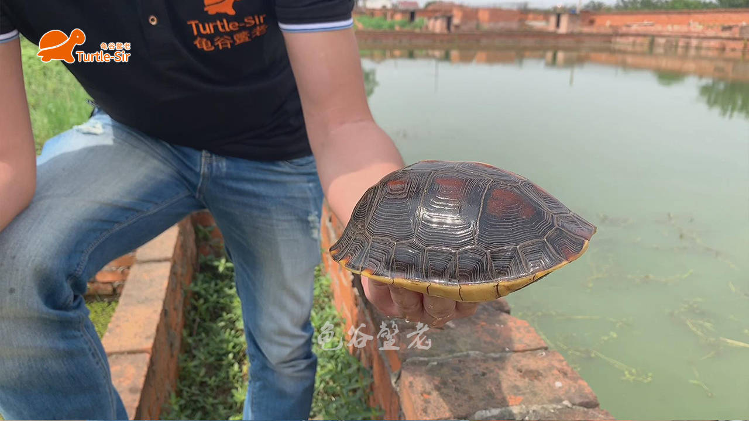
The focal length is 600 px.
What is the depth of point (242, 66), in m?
0.509
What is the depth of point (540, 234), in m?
0.428
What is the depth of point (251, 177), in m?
0.533
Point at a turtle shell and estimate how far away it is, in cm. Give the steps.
Pixel: (459, 231)
Edge pixels: (344, 231), (593, 233)
Size in pixels = √((593 - 344)² + (233 - 231)²) = 249 px
True size ≈ 18.0 cm
Depth = focal length × true size / size in pixels = 600 × 18.0 / 249 = 43.4 cm
